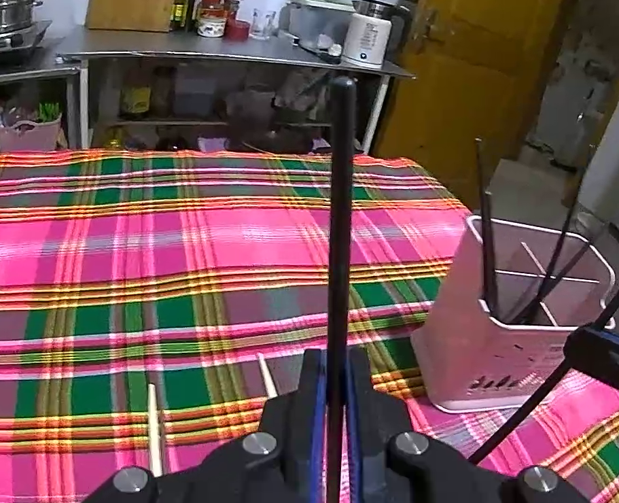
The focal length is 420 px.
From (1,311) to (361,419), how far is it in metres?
0.366

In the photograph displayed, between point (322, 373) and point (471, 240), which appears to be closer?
point (322, 373)

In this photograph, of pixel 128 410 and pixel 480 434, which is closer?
pixel 128 410

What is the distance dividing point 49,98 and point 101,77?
0.908ft

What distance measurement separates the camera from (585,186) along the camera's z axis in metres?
2.580

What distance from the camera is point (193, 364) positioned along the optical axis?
321mm

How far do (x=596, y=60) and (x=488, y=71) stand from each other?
8.229ft

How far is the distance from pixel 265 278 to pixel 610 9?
3721 millimetres

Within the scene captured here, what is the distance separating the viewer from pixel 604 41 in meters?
2.732

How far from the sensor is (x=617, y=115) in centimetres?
221.4

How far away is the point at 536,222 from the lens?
7.685 feet

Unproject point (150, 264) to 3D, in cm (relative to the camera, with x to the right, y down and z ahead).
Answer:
(-15.8, 1.2, 39.5)

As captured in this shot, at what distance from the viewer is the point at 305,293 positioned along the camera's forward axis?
16.10 inches

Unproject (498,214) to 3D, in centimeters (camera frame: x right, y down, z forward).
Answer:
(110.8, -21.9, 228.2)

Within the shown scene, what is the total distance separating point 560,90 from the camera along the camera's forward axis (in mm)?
3050

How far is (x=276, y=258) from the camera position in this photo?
43.9 cm

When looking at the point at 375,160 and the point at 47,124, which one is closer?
the point at 375,160
